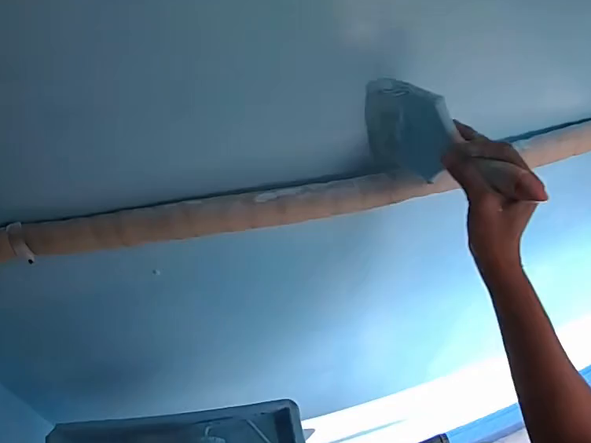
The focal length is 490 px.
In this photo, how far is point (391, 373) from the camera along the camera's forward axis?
1.033 meters

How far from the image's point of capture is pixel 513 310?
1.394 feet

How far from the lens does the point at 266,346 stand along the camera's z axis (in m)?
0.861

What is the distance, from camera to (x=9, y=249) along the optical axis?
1.597 ft

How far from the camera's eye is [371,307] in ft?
2.765

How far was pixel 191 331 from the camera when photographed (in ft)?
2.584

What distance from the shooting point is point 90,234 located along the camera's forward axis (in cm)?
49.4

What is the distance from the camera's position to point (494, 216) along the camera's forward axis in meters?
0.420

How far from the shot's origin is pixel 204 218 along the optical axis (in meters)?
0.525

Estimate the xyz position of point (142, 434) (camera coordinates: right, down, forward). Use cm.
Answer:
(-22.9, 32.4, 65.1)

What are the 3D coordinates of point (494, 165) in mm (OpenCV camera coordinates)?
(185, -50, 423)

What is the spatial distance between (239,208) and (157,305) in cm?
29.0

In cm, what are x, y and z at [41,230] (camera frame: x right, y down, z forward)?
(-28.3, 1.6, 48.8)
